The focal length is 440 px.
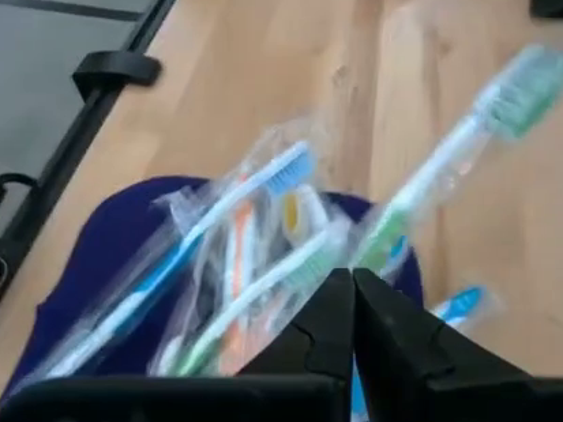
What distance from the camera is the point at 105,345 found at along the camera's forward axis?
19.9 centimetres

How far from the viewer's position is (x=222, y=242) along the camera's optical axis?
0.687 feet

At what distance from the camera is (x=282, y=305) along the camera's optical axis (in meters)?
0.19

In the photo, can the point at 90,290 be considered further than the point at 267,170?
Yes

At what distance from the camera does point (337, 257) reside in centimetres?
19.9

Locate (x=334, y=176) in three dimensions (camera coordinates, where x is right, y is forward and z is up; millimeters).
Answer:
(34, 280, 22)

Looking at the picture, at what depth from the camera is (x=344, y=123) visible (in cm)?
30.7

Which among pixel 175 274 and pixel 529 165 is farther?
pixel 529 165

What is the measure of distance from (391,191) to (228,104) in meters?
0.13

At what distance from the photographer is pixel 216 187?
8.78 inches

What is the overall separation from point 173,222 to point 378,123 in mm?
163

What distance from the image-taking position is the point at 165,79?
33.3cm

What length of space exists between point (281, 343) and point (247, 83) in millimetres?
288

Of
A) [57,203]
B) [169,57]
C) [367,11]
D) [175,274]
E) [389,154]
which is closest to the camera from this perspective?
[175,274]

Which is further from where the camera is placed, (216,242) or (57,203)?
(57,203)

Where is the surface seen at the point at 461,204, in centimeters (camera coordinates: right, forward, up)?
(11.1, 26.6, 0.4)

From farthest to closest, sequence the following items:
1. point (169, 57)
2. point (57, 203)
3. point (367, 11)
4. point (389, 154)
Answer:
point (367, 11) → point (169, 57) → point (389, 154) → point (57, 203)

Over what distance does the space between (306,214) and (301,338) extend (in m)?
0.14

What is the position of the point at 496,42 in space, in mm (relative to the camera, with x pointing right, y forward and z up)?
(183, 362, 143)

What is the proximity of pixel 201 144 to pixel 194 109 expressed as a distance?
3.5cm

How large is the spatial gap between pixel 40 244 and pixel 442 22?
35.5 cm

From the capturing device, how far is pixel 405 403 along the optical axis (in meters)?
0.07

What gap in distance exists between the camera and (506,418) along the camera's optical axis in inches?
1.48
